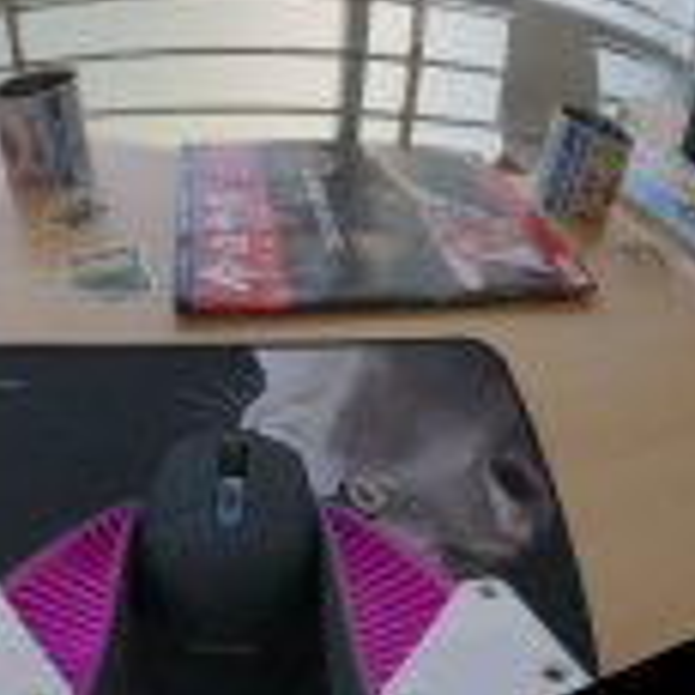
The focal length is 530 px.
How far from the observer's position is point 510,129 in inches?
48.76

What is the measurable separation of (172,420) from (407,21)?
1673mm

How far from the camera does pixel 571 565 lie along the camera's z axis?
0.673ft

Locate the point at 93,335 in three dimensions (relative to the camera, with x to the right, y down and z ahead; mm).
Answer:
(-133, -5, 257)

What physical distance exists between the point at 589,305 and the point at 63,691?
355 mm

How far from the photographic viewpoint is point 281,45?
1.49 meters

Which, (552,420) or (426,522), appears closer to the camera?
(426,522)

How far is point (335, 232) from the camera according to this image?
0.34m

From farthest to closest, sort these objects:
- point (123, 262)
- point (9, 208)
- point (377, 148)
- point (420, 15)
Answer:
point (420, 15)
point (377, 148)
point (9, 208)
point (123, 262)

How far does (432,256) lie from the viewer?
0.33 metres

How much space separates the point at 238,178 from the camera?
14.64 inches

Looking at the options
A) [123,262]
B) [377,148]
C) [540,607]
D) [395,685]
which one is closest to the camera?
[395,685]

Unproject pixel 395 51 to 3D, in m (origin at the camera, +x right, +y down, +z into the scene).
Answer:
(0.204, -0.951, 1.539)

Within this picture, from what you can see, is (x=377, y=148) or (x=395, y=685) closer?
(x=395, y=685)

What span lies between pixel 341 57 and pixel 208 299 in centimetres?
155.1

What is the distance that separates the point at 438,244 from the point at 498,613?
27.7 cm

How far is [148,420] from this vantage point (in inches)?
8.85

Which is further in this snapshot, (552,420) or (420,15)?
(420,15)

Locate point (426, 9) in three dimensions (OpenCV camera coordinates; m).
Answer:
(0.310, -1.049, 1.423)

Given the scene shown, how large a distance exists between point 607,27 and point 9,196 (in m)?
2.10

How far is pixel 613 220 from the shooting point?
42.8 centimetres

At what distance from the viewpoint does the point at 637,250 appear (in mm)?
400

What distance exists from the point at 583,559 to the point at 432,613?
0.15 m
